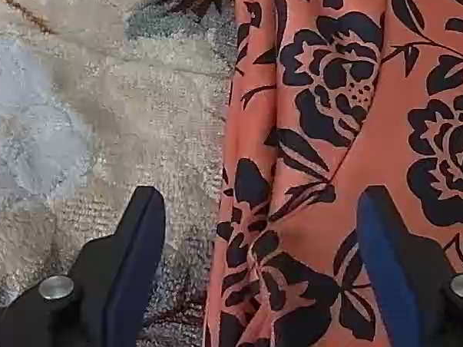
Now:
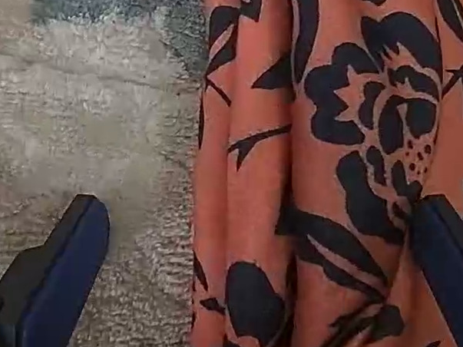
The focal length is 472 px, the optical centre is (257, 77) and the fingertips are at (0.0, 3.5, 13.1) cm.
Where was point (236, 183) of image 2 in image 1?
[243, 116]
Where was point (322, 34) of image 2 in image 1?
[288, 27]
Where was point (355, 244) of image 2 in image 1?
[305, 145]
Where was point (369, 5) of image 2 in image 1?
[329, 10]
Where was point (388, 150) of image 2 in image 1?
[332, 87]
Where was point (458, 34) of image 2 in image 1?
[407, 25]
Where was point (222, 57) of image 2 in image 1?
[242, 53]
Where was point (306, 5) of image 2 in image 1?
[282, 13]
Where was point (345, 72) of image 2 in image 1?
[301, 46]
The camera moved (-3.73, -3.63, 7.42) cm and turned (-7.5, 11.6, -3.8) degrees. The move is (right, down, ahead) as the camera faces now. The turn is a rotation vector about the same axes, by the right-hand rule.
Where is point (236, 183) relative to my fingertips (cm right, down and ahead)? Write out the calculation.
In image 1: (243, 116)
Lens distortion: small
Corrected for the turn = (243, 116) rotated by (7.5, -11.6, 3.8) degrees = (145, 50)
Shift in y = 50 − 183 = -133 px
Pixels from centre = 50 − 77 = -27 px
Depth = (focal length × move down − pixels from centre × move ahead) / shift = (472 × (-3.63) − (-27) × 7.42) / (-133) = (-1713.36 − (-200.34)) / (-133) = -1513.02 / (-133) = 11.4 cm
Right of the camera = (x − centre x) × depth / focal length = (236 − 257) × 11.4 / 472 = -0.5 cm
Down from the camera = (y − centre y) × depth / focal length = (183 − 77) × 11.4 / 472 = 2.6 cm
From the fingertips = (right, down, depth) − fingertips = (-0.5, 2.6, 11.4) − (0.0, 3.5, 13.1) = (-0.5, -0.9, -1.7) cm
Between the fingers? maybe
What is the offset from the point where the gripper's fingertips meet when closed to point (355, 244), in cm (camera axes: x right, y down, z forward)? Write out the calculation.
In image 1: (305, 145)
Lens distortion: significant, but it mostly cancels in the depth
Corrected for the turn = (305, 145) rotated by (7.5, -11.6, 3.8) degrees = (207, 82)
Shift in y = 82 − 244 = -162 px
Pixels from centre = 82 − 77 = 5 px
Depth = (focal length × move down − pixels from centre × move ahead) / shift = (472 × (-3.63) − 5 × 7.42) / (-162) = (-1713.36 − 37.1) / (-162) = -1750.46 / (-162) = 10.8 cm
Right of the camera ≈ 2.4 cm
Down from the camera ≈ 4.1 cm
From the fingertips = (right, down, depth) − fingertips = (2.4, 4.1, 10.8) − (0.0, 3.5, 13.1) = (2.4, 0.6, -2.3) cm
Between the fingers? maybe
